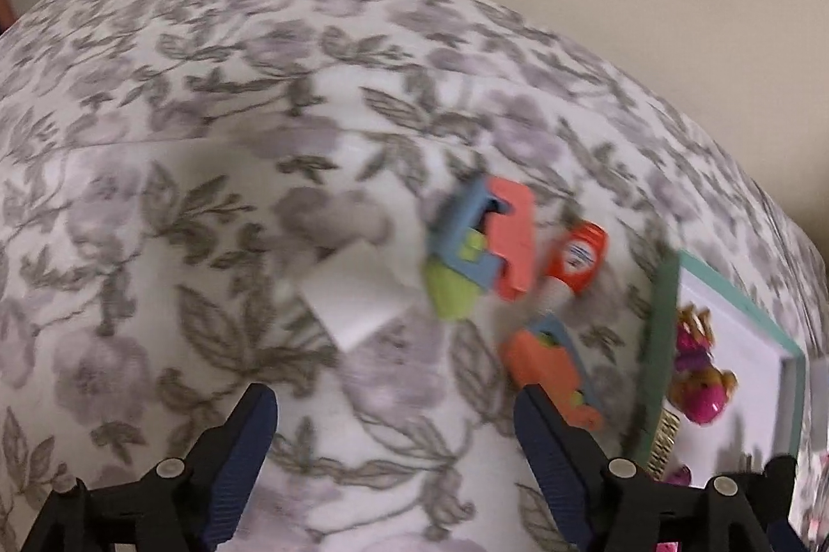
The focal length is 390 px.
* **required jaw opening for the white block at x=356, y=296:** 42 mm
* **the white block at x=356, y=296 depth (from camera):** 184 mm
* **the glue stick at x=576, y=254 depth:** 219 mm
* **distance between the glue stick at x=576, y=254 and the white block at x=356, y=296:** 135 mm
